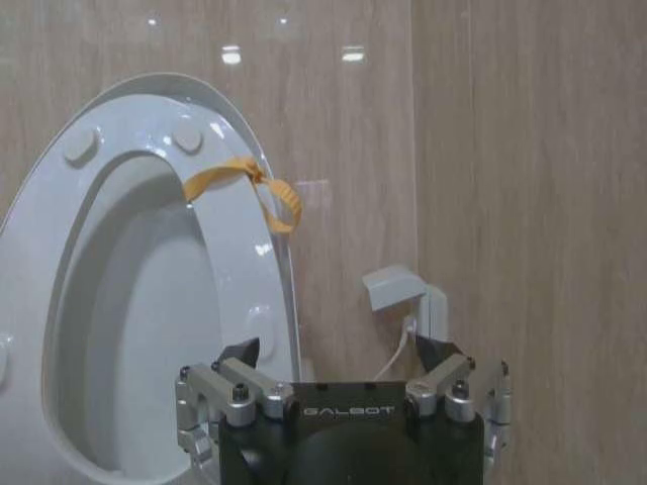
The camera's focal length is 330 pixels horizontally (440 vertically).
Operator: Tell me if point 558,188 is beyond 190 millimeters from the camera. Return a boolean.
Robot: True
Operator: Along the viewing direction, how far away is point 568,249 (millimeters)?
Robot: 341 millimeters.
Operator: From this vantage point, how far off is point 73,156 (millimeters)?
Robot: 391 millimeters.
